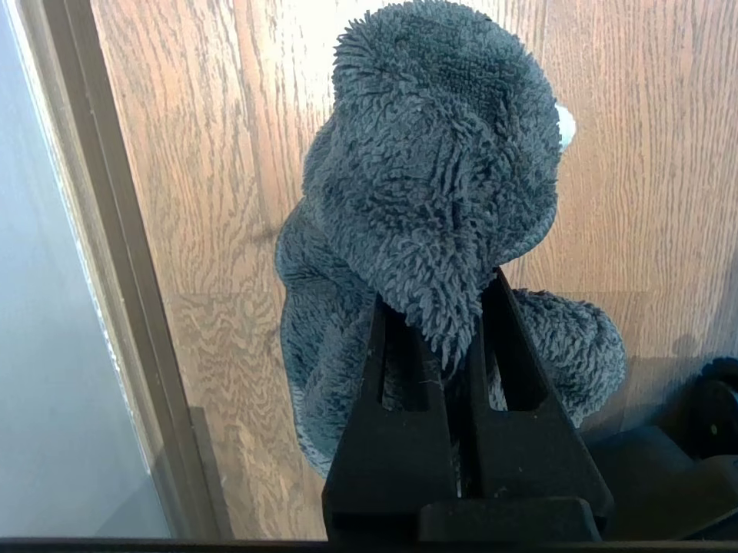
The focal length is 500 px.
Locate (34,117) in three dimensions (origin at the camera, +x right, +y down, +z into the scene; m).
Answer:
(-0.244, -0.116, 0.382)

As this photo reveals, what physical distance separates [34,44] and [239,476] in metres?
0.493

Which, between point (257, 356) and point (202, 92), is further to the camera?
point (257, 356)

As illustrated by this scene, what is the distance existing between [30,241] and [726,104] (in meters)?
0.573

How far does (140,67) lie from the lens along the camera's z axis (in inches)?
17.42

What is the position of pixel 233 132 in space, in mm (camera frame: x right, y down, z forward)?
(-122, -130, 461)

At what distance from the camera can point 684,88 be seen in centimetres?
42.0

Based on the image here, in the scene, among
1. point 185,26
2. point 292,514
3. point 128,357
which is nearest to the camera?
point 185,26

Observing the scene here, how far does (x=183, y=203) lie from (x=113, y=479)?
266 millimetres

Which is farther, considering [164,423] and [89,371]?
[164,423]

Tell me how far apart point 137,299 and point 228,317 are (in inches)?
3.52

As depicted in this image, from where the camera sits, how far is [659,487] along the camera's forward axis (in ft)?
1.256

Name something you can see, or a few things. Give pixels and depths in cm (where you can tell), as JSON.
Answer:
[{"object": "fuzzy dark grey cloth", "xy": [435, 177]}, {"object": "floor", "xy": [672, 153], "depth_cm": 44.2}]

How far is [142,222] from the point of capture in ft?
1.638

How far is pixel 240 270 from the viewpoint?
1.693 ft

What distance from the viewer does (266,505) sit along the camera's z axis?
2.117 ft

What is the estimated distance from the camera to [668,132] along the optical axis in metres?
0.435

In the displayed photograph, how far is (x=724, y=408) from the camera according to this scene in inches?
18.02
